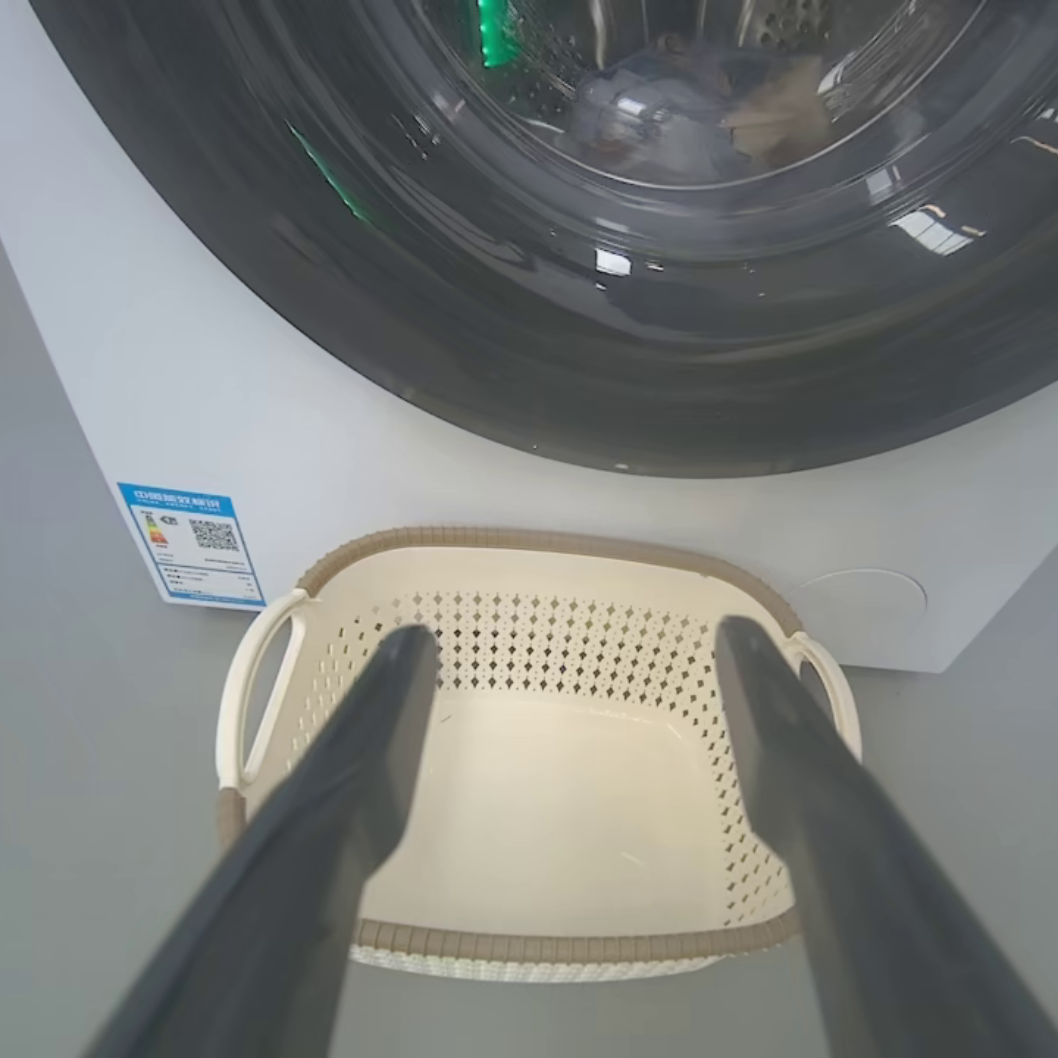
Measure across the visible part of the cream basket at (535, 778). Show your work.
Real size ≈ 22.5 cm
Endpoints: (521, 980), (554, 535)
Size in the image = √((554 - 521)² + (980 - 535)²) = 446 px
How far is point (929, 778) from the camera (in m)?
0.495
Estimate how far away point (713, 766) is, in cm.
47.4
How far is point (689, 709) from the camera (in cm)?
49.0
